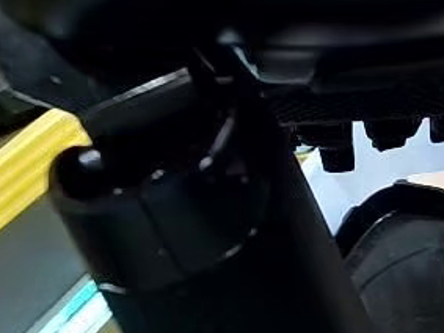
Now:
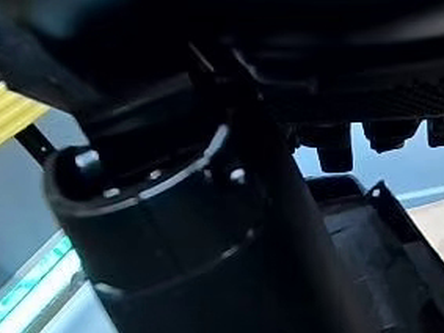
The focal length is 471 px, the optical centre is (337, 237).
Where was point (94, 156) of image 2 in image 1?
on the gripper
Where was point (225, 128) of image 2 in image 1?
on the gripper
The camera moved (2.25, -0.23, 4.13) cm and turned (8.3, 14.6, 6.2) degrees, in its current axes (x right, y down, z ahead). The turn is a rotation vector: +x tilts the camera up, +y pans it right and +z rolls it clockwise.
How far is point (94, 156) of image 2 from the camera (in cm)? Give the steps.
Same point in image 1: it moves with the camera, so can't triangulate
Depth by eye ≈ 5.9 cm
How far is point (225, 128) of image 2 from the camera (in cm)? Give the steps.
Same point in image 1: it moves with the camera, so can't triangulate
Depth by eye ≈ 5.6 cm
